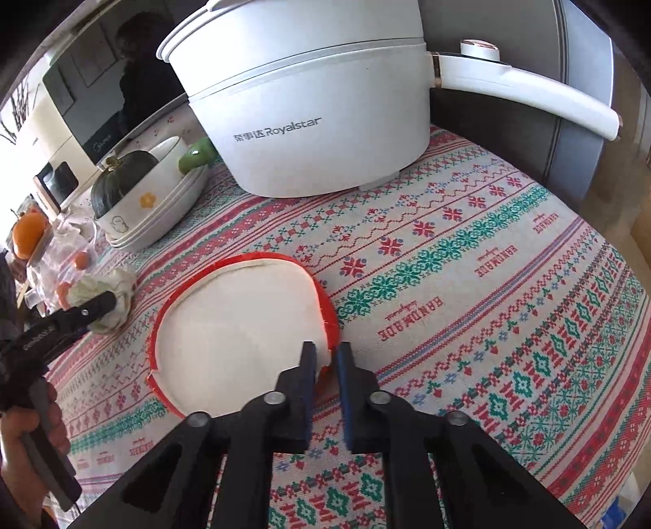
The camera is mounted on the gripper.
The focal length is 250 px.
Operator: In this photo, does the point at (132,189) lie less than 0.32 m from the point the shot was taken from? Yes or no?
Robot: yes
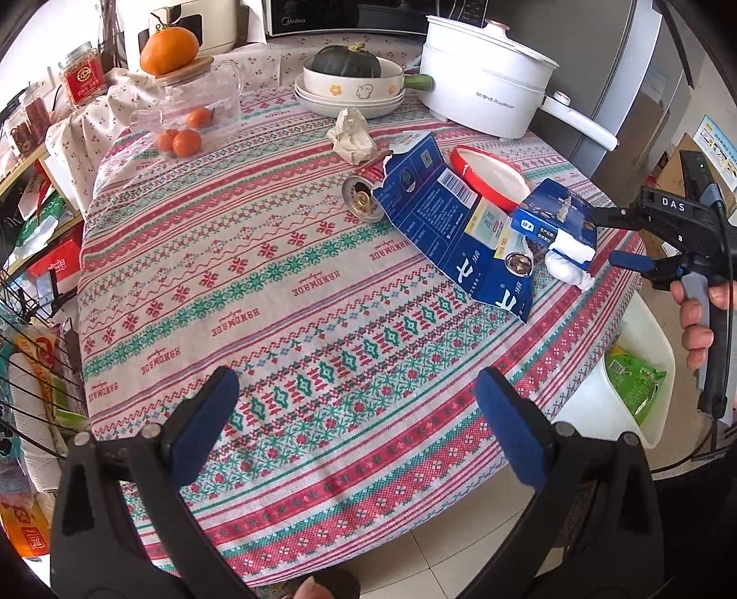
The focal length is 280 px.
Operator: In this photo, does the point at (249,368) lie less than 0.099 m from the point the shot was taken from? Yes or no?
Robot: no
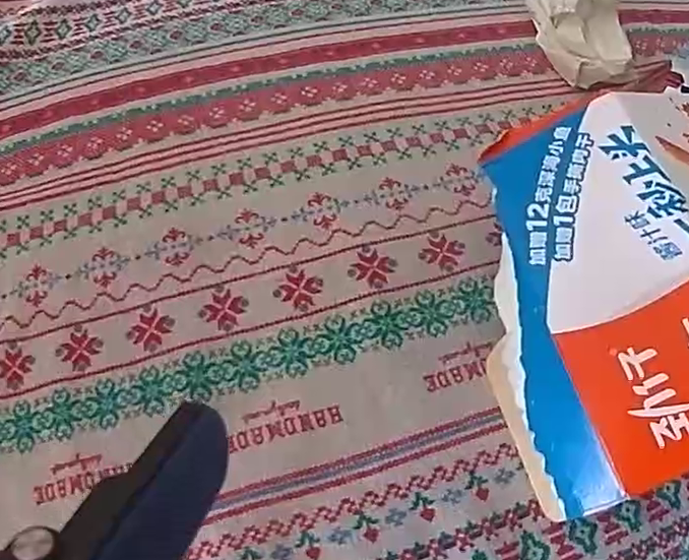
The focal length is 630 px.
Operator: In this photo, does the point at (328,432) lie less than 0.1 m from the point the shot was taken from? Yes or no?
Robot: no
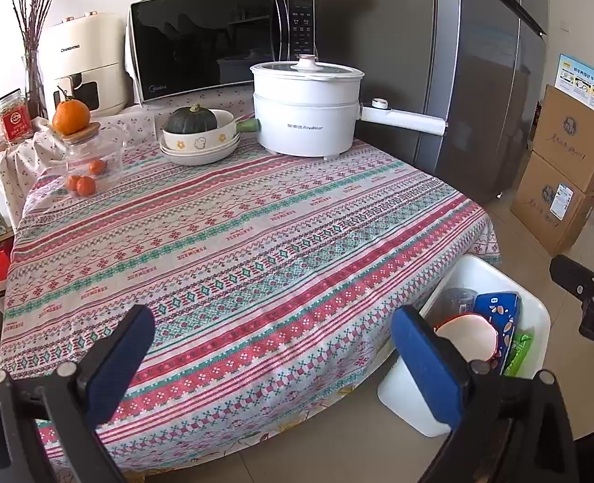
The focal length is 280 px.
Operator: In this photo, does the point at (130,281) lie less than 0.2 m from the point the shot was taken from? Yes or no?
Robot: no
